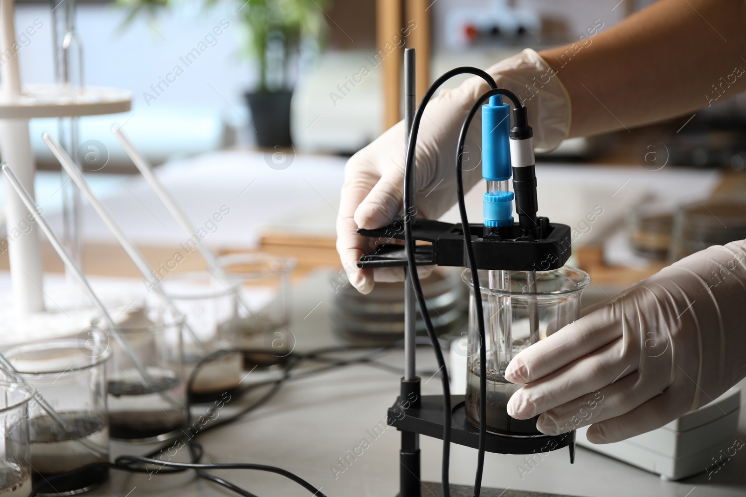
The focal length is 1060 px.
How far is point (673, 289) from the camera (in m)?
0.629
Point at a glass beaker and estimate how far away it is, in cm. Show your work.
Pixel: (514, 335)
Edge pixels: (477, 424), (543, 272)
Span in pixels = sqrt((543 - 477)**2 + (424 - 272)**2) = 166 px
Actual span ~ 9.5 cm
Depth = focal length * actual span / span in pixels = 1060 * 9.5 / 166 = 60.7 cm
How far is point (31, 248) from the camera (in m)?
0.792
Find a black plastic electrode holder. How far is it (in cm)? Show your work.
Pixel: (486, 247)
Edge pixels: (357, 232), (569, 247)
Span in pixels = sqrt((569 - 357)**2 + (247 - 232)**2) = 213 px
Actual span ~ 11.6 cm
Depth = focal length * actual span / span in pixels = 1060 * 11.6 / 213 = 57.7 cm
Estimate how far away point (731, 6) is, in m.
0.767
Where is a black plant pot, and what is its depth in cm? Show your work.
Pixel: (271, 117)
Edge pixels: (265, 91), (276, 145)
Span in pixels = sqrt((276 - 265)**2 + (145 - 91)**2) = 55 px
Actual span ~ 12.9 cm
Depth = focal length * actual span / span in pixels = 1060 * 12.9 / 55 = 248.6 cm
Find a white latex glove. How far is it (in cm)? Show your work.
Pixel: (439, 157)
Edge pixels: (336, 240), (551, 70)
Span in pixels = sqrt((551 - 336)**2 + (240 - 70)**2) = 274 px
Actual span ~ 19.1 cm
Depth = focal length * actual span / span in pixels = 1060 * 19.1 / 274 = 73.9 cm
